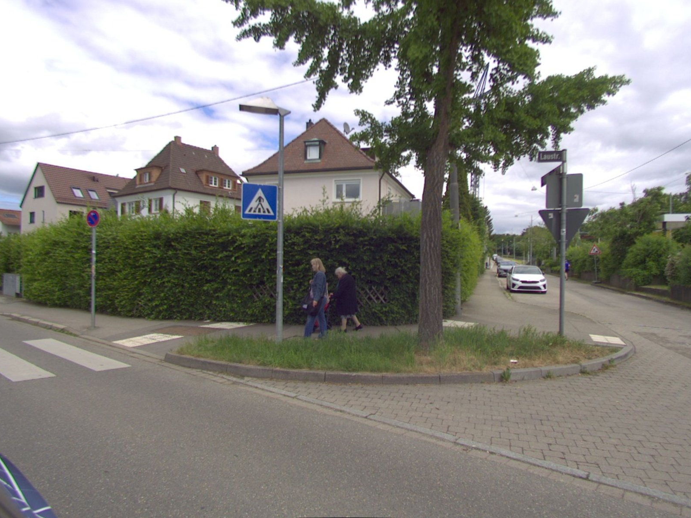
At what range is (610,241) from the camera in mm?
33527

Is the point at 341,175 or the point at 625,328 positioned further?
the point at 341,175

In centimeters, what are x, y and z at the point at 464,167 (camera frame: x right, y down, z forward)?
(244, -183, 878)

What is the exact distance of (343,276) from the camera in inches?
372

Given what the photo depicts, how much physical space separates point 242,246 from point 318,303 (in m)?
3.38

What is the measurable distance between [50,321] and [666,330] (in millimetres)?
15852

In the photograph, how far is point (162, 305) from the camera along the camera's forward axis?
1156 cm

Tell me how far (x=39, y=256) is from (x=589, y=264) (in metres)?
35.6

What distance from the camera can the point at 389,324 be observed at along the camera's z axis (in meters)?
10.2

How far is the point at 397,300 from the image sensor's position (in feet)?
33.8

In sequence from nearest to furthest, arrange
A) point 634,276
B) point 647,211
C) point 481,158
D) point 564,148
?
point 481,158, point 564,148, point 634,276, point 647,211

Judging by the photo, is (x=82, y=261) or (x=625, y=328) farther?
(x=82, y=261)

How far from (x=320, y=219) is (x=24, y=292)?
1581 centimetres

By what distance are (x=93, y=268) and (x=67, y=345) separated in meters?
5.30

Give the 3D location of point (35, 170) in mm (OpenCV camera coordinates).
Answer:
(-36587, -10139, 51065)

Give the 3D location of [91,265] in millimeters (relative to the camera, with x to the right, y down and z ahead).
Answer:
(-8122, 201, 13838)

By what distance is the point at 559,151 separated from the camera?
762cm

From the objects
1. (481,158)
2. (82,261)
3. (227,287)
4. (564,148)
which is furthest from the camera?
(82,261)

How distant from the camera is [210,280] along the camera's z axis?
1127cm

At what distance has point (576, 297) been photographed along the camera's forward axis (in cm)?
2003

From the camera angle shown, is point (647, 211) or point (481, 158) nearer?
point (481, 158)

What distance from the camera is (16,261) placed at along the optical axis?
71.1 feet

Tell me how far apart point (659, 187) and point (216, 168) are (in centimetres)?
3664
